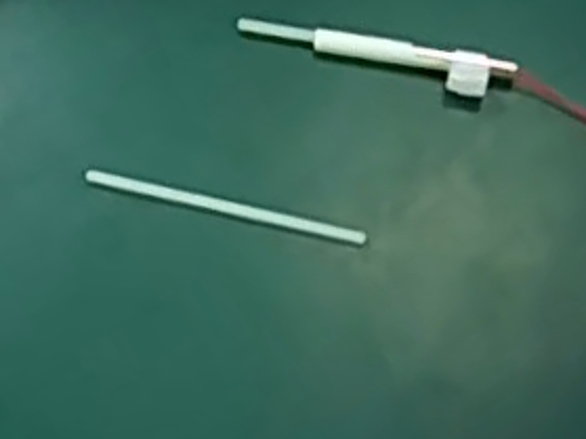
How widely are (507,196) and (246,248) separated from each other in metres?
0.057

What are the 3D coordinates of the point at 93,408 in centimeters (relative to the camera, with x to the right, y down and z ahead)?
(-4.1, 3.9, 25.0)

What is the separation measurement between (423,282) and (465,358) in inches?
0.72

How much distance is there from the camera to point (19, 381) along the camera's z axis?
0.827ft

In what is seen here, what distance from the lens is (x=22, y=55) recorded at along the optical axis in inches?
10.81

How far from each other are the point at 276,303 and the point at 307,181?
2.7cm

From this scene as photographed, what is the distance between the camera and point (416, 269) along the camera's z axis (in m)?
0.256

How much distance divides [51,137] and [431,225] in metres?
0.084

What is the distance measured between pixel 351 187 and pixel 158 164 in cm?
4.2

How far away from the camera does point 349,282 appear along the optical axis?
256 mm

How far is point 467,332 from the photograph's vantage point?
9.95 inches

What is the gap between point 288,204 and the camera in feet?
0.853

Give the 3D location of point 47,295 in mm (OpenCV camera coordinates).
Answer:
(-52, 16, 258)

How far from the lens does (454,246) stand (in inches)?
10.09

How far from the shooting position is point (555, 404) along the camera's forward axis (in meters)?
0.248

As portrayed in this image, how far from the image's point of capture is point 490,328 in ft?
0.828

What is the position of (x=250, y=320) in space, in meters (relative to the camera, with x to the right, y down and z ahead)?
(-0.009, 0.021, 0.256)
